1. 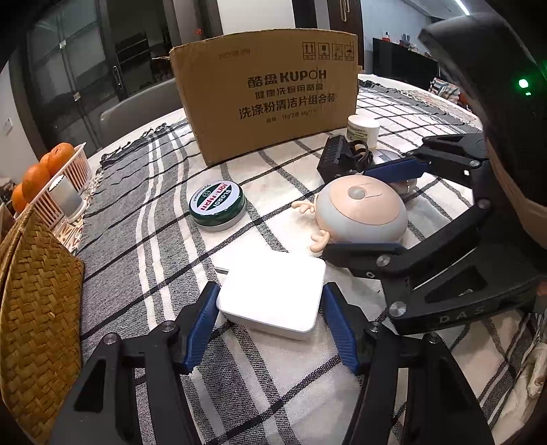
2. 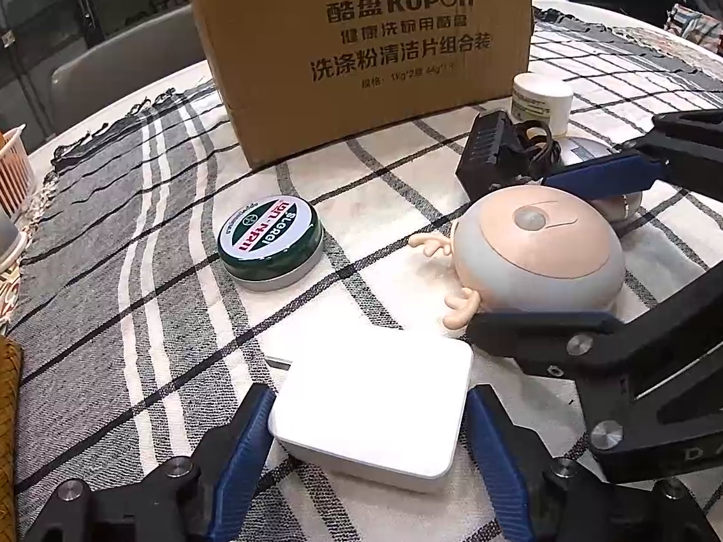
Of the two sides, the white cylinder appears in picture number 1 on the right.
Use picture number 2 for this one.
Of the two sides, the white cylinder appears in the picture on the right.
